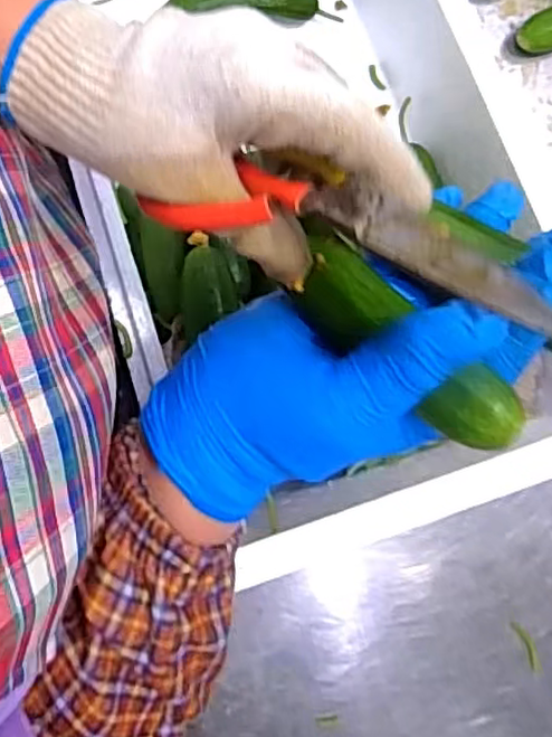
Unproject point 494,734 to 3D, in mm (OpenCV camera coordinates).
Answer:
(125, 206, 552)

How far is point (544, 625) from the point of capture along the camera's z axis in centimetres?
55.8

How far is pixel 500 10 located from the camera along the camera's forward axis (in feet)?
1.760

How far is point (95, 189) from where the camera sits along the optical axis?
1.208 feet

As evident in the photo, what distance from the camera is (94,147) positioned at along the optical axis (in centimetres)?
23.5

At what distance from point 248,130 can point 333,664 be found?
400mm

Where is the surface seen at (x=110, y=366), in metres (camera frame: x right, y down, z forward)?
(-0.070, -0.004, 0.286)

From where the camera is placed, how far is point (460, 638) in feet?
1.799

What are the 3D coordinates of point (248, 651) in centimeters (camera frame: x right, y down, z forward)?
(-2.7, 16.5, 52.1)

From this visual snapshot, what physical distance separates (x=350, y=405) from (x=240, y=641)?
0.312 meters

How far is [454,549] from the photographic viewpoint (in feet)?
1.786

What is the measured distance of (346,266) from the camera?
27.6 cm

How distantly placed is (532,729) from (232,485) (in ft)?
1.161

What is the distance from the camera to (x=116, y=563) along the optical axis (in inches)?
11.77

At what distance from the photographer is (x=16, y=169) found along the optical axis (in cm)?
25.3
